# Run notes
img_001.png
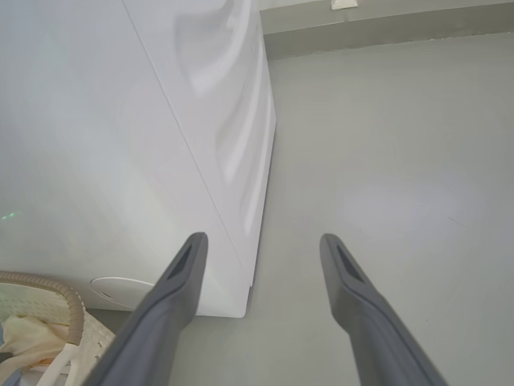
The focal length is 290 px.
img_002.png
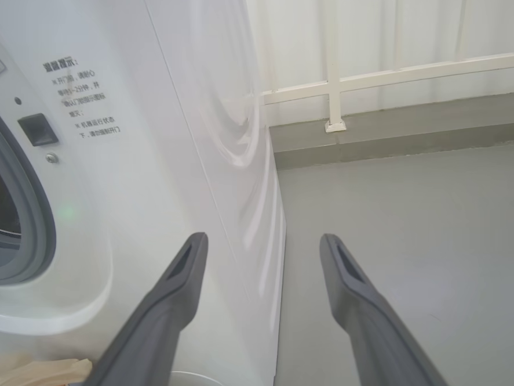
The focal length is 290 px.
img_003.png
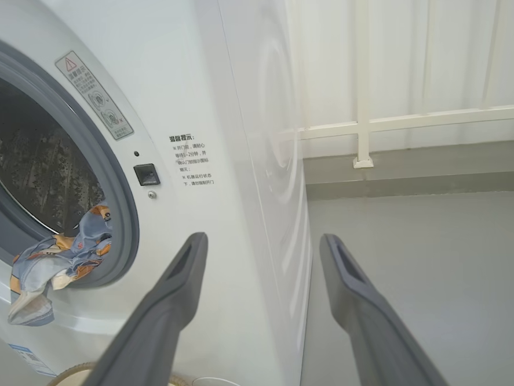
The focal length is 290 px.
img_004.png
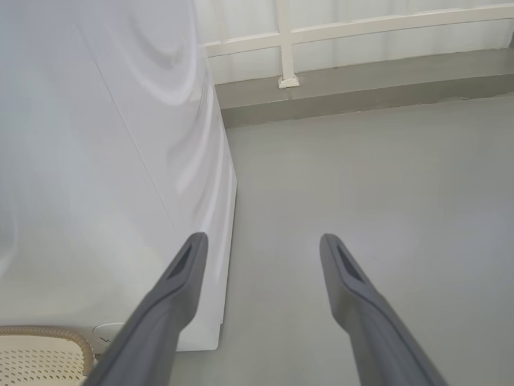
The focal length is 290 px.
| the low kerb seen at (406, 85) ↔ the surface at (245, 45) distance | 57.8cm. |
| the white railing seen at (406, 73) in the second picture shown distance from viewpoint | 103.0cm. |
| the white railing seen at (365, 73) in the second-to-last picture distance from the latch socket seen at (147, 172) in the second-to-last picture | 100.9cm. |
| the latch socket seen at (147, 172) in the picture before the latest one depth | 29.5cm. |
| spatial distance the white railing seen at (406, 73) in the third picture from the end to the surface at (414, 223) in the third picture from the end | 59.6cm. |
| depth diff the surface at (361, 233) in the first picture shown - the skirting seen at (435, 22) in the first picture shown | -39.4cm. |
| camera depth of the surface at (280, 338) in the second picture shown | 53.0cm. |
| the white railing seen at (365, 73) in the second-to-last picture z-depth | 106.6cm. |
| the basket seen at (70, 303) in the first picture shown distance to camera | 27.1cm. |
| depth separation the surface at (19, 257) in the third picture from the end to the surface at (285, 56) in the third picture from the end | 77.8cm. |
